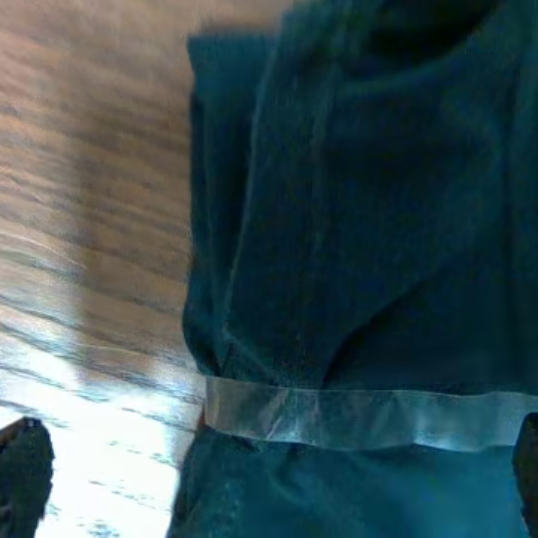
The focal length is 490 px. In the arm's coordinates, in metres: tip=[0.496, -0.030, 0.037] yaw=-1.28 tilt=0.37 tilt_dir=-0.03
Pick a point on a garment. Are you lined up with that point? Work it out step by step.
Garment: at (434, 224)
Where the gripper would land: (259, 408)
Gap right in the image ≈ 0.042 m
Gap up in the image ≈ 0.042 m
Image right, in the arm's axes = (cos(yaw), sin(yaw)) = (cos(-1.28), sin(-1.28)) = (0.287, -0.958)
Image up, in the arm's axes = (-sin(yaw), cos(yaw)) = (0.958, 0.287)
Move = gap right · image right + gap up · image up = 0.042 · (0.287, -0.958) + 0.042 · (0.958, 0.287) = (0.052, -0.028) m
Target = tip + move = (0.496, -0.030) + (0.052, -0.028) = (0.548, -0.058) m
Length of the move = √(0.052² + (-0.028)²) = 0.059 m
Lined up (within 0.02 m)? 0.059 ≥ 0.02, so no
